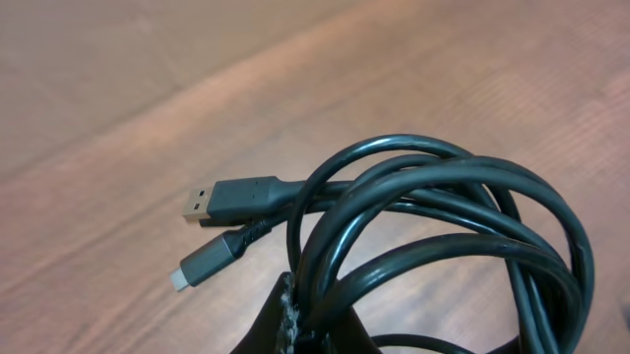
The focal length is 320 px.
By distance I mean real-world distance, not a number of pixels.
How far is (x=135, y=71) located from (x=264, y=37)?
20.1 centimetres

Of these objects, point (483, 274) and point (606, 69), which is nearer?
point (483, 274)

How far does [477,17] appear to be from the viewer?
53.2cm

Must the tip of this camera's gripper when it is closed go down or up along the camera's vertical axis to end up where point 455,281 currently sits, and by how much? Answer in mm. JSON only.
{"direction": "down", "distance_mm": 77}

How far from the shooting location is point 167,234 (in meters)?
0.385

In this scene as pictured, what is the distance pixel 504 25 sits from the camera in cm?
52.0

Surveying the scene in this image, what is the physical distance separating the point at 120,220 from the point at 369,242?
0.309 m

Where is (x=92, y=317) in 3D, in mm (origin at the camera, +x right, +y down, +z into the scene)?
(-245, 153, 346)

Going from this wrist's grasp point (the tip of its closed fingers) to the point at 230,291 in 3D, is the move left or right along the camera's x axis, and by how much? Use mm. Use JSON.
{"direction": "left", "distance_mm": 92}

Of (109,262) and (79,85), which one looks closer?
(109,262)

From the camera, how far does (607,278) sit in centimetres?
32.8

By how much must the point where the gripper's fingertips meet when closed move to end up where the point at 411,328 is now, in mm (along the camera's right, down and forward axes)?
(97, 118, 224)

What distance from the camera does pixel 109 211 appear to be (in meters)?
0.405

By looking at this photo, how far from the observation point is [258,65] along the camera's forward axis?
1.683 feet

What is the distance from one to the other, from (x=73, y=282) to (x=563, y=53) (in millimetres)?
735

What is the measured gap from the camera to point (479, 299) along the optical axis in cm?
32.7

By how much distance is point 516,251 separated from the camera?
0.285 ft

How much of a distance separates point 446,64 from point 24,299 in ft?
2.061

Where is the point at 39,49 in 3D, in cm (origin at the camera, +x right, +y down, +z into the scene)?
(-31.5, -14.6, 36.1)

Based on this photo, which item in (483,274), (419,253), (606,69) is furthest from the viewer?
(606,69)

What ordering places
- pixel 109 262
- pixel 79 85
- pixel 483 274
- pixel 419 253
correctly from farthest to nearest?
pixel 79 85 > pixel 109 262 > pixel 483 274 > pixel 419 253

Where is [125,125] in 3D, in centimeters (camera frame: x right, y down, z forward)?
(-28.4, -7.8, 47.3)

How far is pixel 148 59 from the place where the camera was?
1.437 feet

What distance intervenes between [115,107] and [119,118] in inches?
0.79

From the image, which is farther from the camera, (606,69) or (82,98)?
(606,69)

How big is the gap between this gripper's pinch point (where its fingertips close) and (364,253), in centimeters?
27.3

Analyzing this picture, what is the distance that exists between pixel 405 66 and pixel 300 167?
0.234 metres
